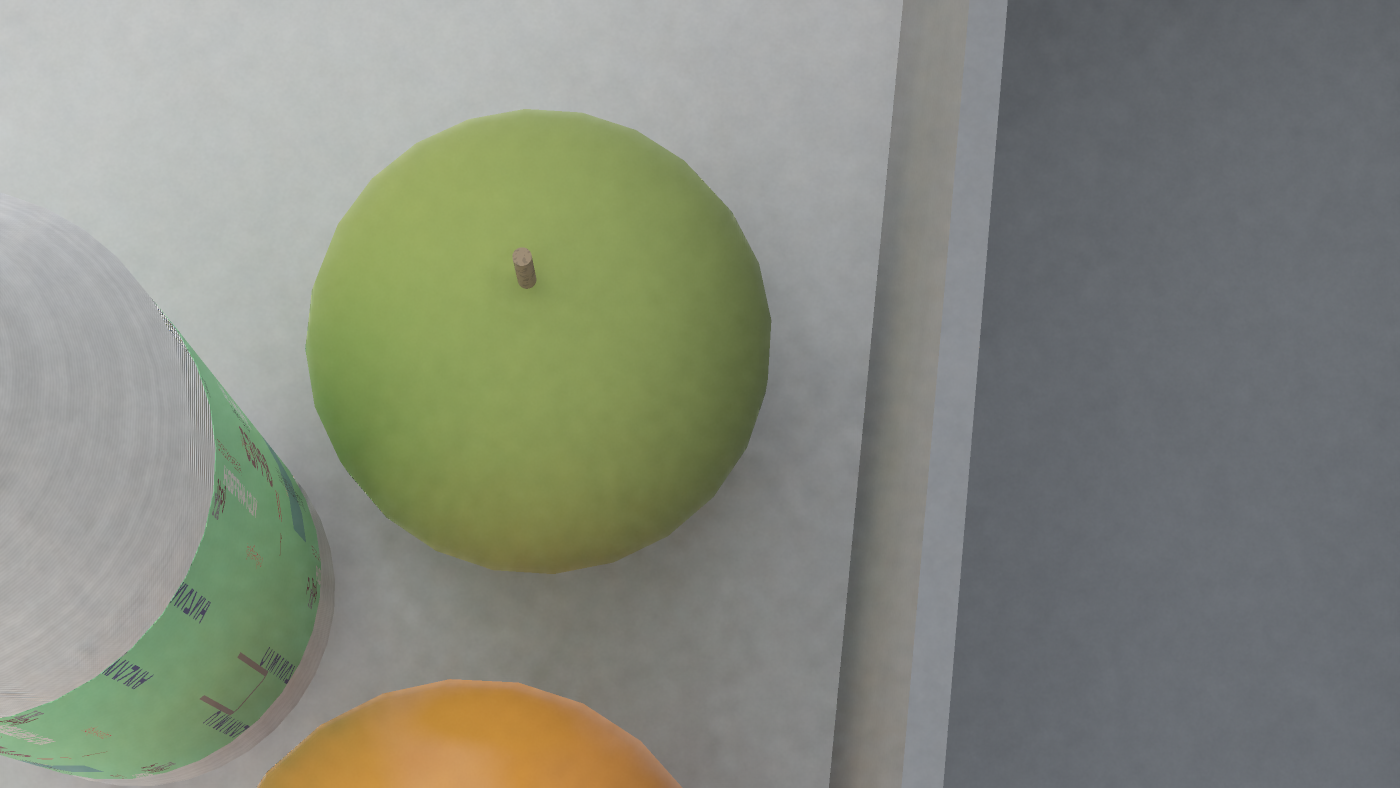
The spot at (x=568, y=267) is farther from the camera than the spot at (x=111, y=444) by 7 centimeters.
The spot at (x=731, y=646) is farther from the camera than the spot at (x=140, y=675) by 8 centimeters.
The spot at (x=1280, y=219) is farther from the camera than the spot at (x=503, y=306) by 7 centimeters.
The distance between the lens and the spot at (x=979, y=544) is 35 centimeters.
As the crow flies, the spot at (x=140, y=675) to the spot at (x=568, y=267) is 8 centimeters.
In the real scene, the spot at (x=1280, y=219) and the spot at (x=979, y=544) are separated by 7 centimeters, point to point.
